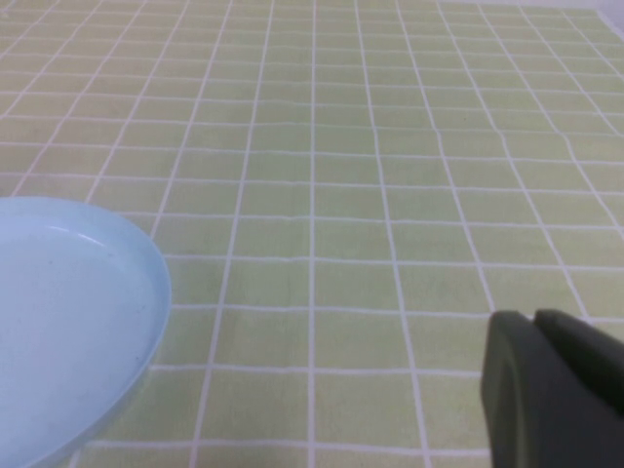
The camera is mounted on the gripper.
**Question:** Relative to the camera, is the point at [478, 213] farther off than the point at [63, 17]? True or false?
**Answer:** false

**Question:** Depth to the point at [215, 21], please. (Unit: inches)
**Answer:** Roughly 28.4 in from the viewpoint.

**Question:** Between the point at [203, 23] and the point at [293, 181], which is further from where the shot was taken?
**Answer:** I think the point at [203, 23].

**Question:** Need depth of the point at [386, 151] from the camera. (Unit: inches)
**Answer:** I'd say 19.6 in.

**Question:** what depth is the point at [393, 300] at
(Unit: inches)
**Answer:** Somewhere near 14.2 in.

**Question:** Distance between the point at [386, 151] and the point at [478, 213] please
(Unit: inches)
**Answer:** Roughly 4.1 in.

